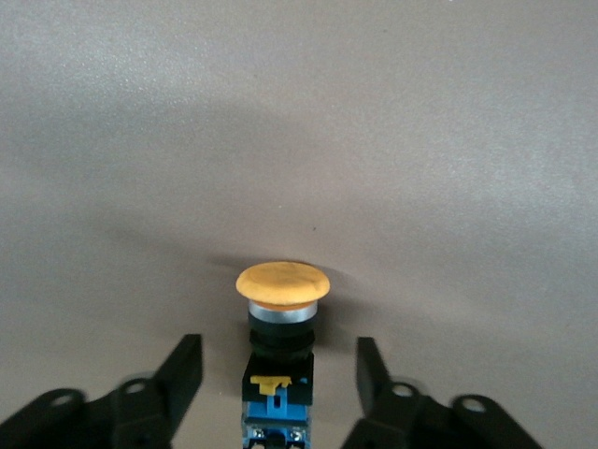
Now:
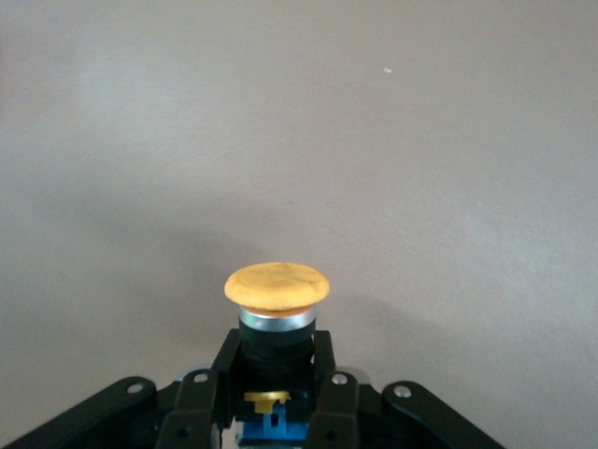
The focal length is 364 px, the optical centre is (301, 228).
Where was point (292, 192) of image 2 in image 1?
[315, 213]
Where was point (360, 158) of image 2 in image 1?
[413, 152]
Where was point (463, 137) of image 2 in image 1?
[576, 101]
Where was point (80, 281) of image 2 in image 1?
[37, 363]
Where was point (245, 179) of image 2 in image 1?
[241, 201]
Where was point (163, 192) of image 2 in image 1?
[122, 233]
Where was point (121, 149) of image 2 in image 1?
[44, 175]
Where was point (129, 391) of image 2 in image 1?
on the gripper
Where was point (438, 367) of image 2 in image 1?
[533, 418]
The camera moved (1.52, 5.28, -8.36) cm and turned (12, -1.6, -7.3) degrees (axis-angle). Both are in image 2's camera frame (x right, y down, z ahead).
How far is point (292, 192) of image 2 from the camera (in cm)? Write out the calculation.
Match in image 1: (315, 213)
Lens distortion: small
Without the rotation = (315, 213) rotated by (-12, 1.6, 7.3) degrees = (322, 292)
Shift in y = 292 - 192 = 100 px
Pixels from centre = 292 - 228 = 64 px
Depth = (focal length · move down - pixels from centre · move ahead) / shift = (364 · 5.28 - 64 · (-8.36)) / 100 = (1921.92 - (-535.04)) / 100 = 2456.96 / 100 = 24.6 cm
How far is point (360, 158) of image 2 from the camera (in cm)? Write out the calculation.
Match in image 1: (413, 152)
Lens distortion: small
Without the rotation = (413, 152) rotated by (-12, 1.6, 7.3) degrees = (426, 244)
Shift in y = 244 - 158 = 86 px
Pixels from centre = 244 - 228 = 16 px
Depth = (focal length · move down - pixels from centre · move ahead) / shift = (364 · 5.28 - 16 · (-8.36)) / 86 = (1921.92 - (-133.76)) / 86 = 2055.68 / 86 = 23.9 cm
